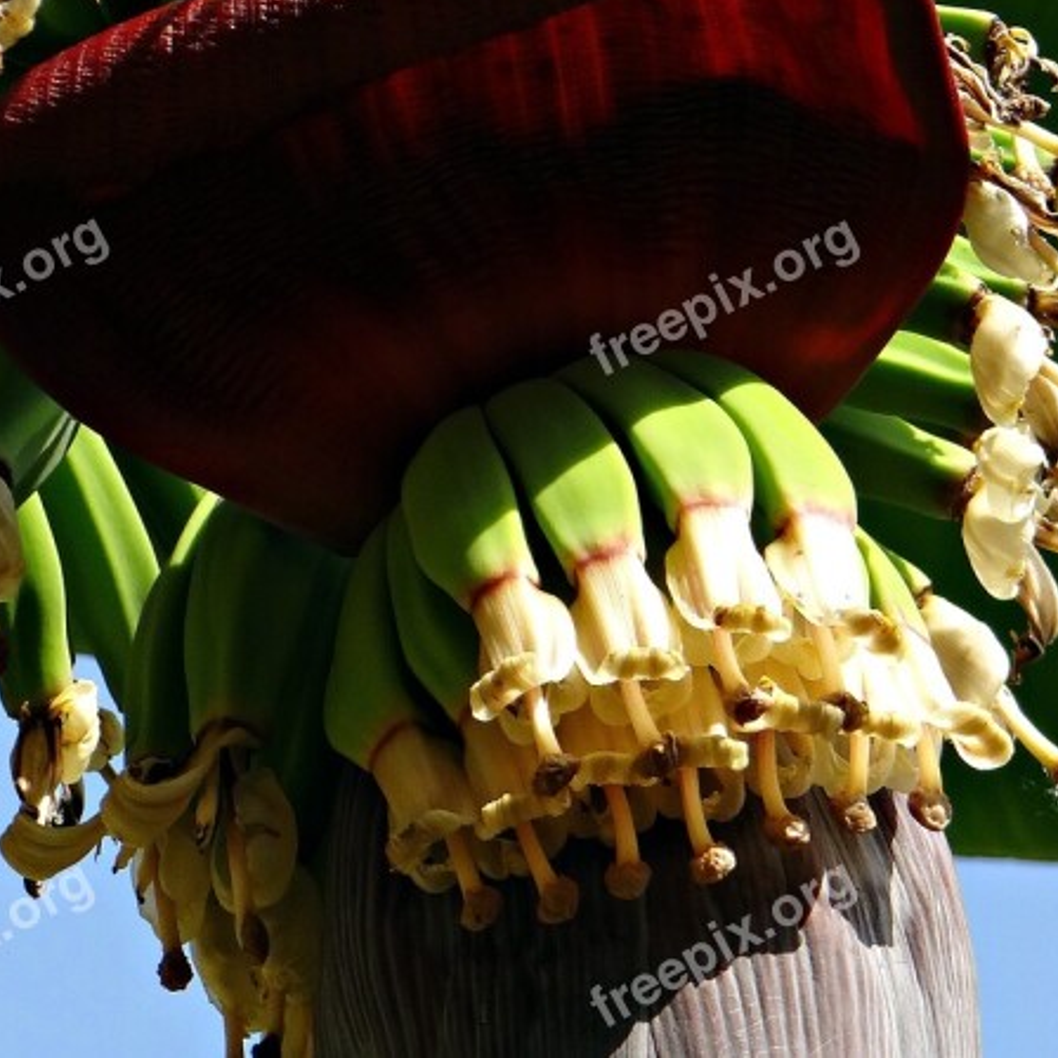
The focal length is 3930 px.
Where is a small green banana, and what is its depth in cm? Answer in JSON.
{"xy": [400, 726], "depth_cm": 77.0}
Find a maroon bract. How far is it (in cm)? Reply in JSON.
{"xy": [482, 164], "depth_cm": 79.2}
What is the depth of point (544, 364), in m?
0.820
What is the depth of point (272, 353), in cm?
80.8
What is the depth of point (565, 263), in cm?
80.5
